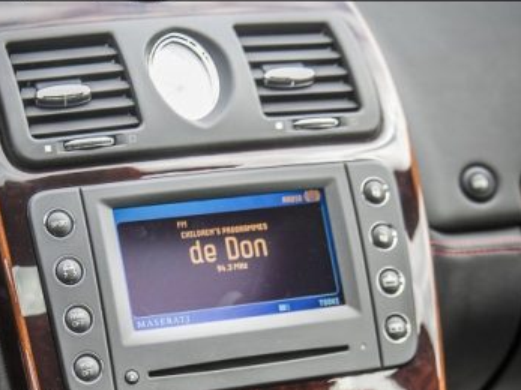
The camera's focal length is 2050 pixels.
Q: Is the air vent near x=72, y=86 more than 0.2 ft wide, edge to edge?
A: yes
